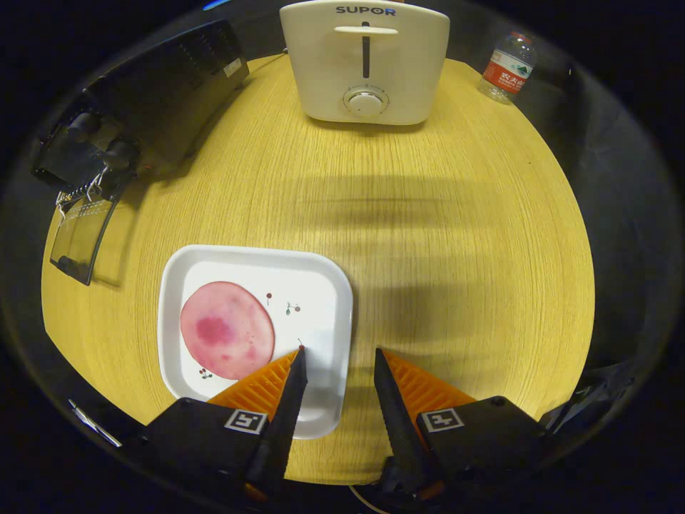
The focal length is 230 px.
Along the viewing direction, how far away is the round wooden table located at (451, 250)?
15.9 centimetres
What's the distance from my viewpoint to the plate located at (340, 285)?
15.0 centimetres
Please report the distance between the lens and the round pink slice located at (227, 330).
15.1 centimetres
